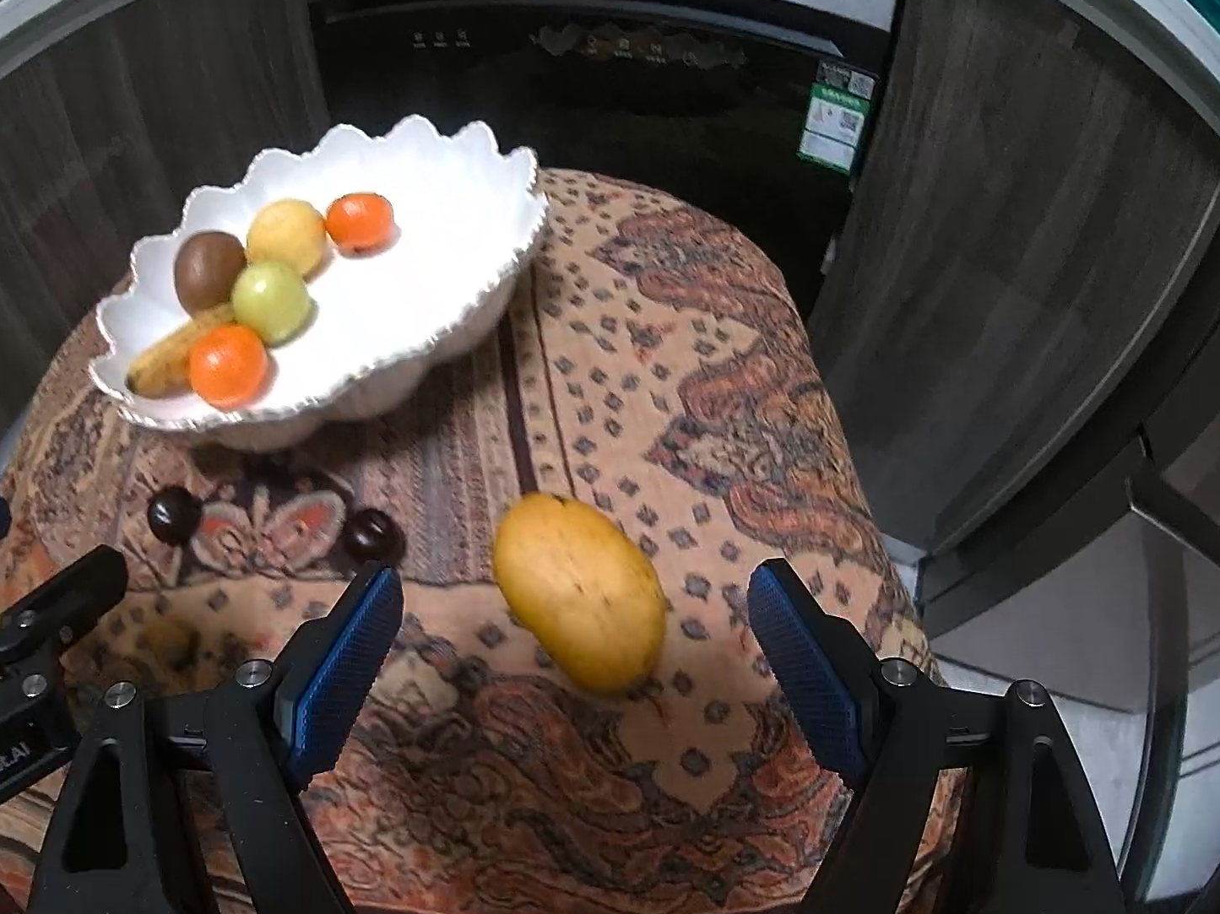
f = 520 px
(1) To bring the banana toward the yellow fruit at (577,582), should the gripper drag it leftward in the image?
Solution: no
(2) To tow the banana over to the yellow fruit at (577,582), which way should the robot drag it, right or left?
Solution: right
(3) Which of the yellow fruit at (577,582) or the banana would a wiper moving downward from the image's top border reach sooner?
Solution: the banana
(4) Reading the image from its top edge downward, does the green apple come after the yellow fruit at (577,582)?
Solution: no
